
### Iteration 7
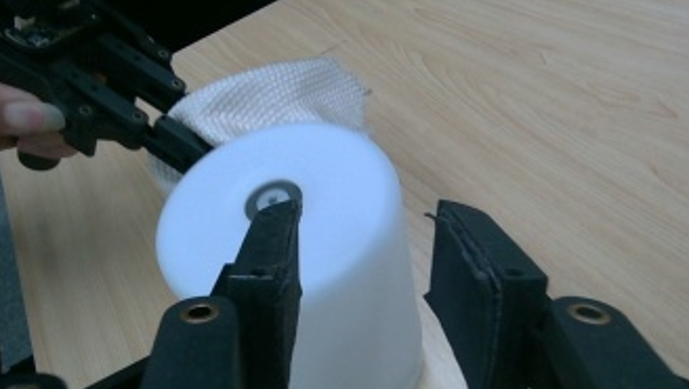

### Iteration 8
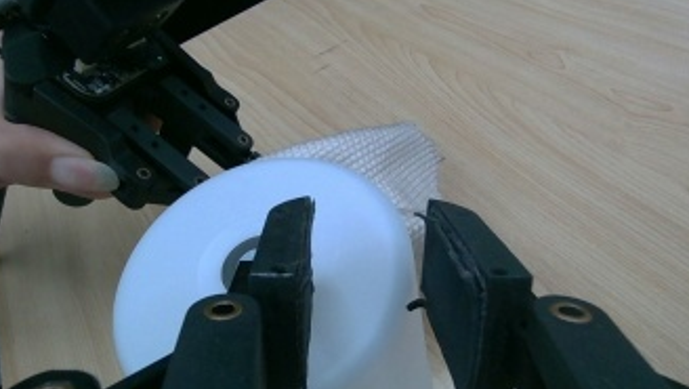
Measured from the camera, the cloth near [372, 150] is 20.1 centimetres away.
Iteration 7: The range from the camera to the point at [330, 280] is 12.4 centimetres.
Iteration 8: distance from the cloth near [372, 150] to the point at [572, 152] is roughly 14.6 centimetres
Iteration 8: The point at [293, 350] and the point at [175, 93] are 16.1 centimetres apart.
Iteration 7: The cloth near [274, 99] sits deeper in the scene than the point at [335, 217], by 8.9 centimetres.
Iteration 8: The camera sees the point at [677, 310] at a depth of 20.6 centimetres.
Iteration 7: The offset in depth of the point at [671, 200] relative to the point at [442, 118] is -8.6 centimetres.
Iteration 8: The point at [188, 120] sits 20.9 centimetres from the camera.
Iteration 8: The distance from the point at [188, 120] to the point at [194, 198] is 8.1 centimetres.
